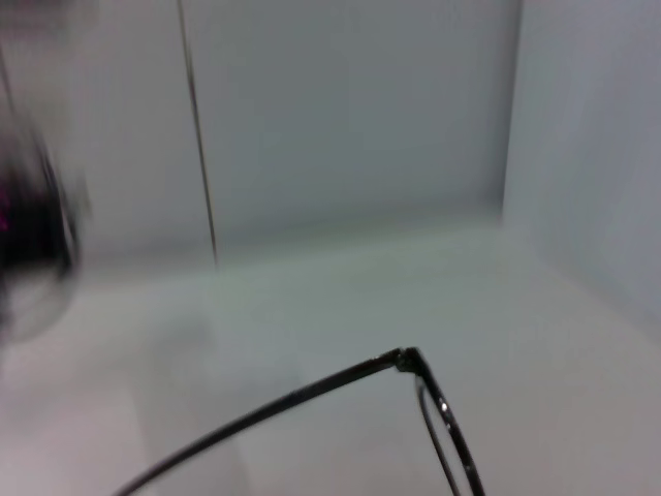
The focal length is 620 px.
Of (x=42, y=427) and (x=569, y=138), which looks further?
(x=569, y=138)

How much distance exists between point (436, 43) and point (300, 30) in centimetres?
17.1

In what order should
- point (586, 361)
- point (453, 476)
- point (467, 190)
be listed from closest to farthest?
point (453, 476) < point (586, 361) < point (467, 190)

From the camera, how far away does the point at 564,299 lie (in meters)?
0.709

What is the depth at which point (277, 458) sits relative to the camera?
0.505 m

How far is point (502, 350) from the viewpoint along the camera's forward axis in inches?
24.67

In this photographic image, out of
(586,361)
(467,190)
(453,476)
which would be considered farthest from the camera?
(467,190)

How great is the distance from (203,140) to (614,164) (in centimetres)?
44.4

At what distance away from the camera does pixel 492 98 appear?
816 millimetres

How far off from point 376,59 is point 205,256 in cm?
31.7

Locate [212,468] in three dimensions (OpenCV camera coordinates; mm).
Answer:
(-99, 173, 497)

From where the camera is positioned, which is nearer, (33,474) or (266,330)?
(33,474)

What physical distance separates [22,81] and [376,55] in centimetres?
38.4

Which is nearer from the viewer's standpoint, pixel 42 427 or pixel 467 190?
pixel 42 427

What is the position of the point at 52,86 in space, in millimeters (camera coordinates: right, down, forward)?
(-293, -168, 649)

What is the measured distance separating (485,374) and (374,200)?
31.1 centimetres

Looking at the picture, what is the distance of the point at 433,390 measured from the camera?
577mm

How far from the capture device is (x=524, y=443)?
515mm

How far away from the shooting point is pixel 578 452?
505mm

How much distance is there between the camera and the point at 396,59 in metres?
0.751

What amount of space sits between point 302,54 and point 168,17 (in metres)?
0.149

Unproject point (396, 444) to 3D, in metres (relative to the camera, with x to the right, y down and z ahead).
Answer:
(0.048, 0.160, 0.515)

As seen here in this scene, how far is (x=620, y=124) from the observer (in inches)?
24.34
